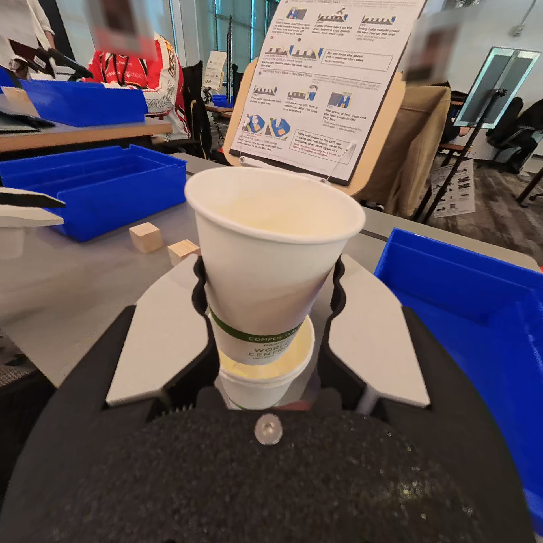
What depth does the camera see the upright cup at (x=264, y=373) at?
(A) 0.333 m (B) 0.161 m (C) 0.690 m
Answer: B
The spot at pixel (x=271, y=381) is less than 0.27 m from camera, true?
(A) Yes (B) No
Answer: A
